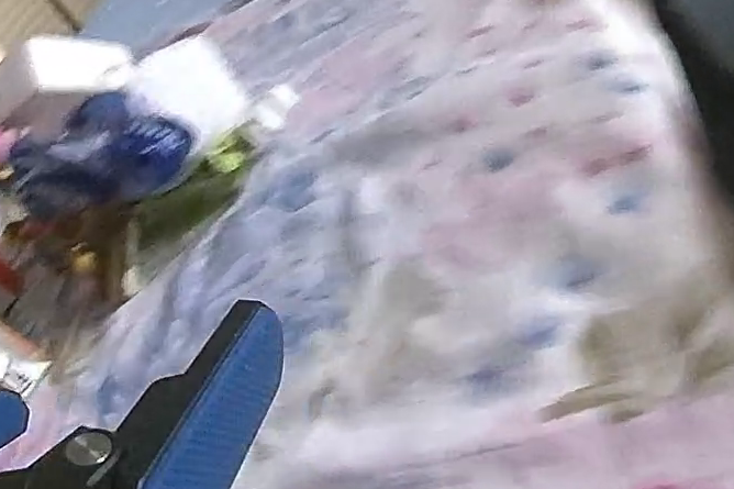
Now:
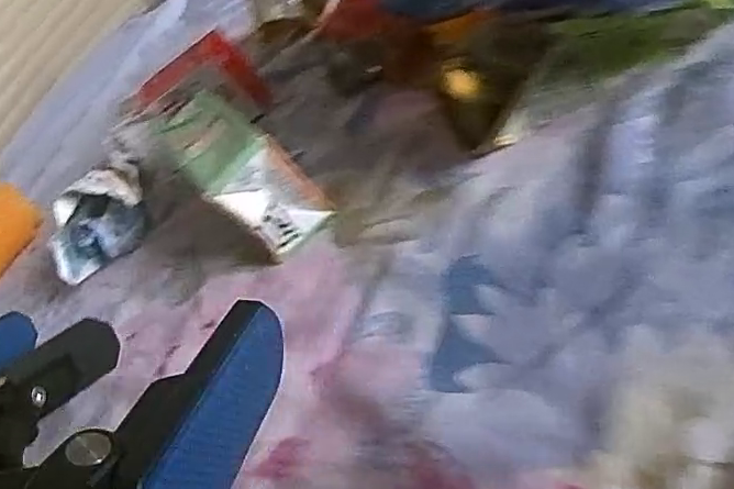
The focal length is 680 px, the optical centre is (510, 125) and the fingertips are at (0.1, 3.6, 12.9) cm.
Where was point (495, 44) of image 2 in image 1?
[99, 230]
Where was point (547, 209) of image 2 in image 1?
[147, 336]
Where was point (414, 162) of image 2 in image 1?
[91, 316]
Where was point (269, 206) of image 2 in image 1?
[7, 365]
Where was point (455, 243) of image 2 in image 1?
[104, 369]
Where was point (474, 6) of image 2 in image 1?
[73, 210]
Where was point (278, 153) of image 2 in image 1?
[2, 328]
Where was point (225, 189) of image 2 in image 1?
out of view
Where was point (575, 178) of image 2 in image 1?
[161, 312]
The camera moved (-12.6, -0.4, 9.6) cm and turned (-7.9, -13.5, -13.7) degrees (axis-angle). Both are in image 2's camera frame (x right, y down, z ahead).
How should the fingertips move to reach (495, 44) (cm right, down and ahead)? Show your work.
In image 1: (99, 230)
Lens distortion: too large to triangulate
Estimated depth ≈ 22.9 cm
Right of the camera = (x − centre x) × depth / focal length = (495 − 510) × 22.9 / 680 = -0.5 cm
Down from the camera = (y − centre y) × depth / focal length = (44 − 125) × 22.9 / 680 = -2.7 cm
Offset = (right, down, depth) − fingertips = (-0.5, -2.7, 22.9) − (0.1, 3.6, 12.9) = (-0.6, -6.3, 10.0) cm
Between the fingers? no
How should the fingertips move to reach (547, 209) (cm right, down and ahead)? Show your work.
In image 1: (147, 336)
Lens distortion: too large to triangulate
Estimated depth ≈ 21.7 cm
Right of the camera = (x − centre x) × depth / focal length = (547 − 510) × 21.7 / 680 = 1.2 cm
Down from the camera = (y − centre y) × depth / focal length = (209 − 125) × 21.7 / 680 = 2.7 cm
Offset = (right, down, depth) − fingertips = (1.2, 2.7, 21.7) − (0.1, 3.6, 12.9) = (1.1, -0.9, 8.8) cm
Between the fingers? no
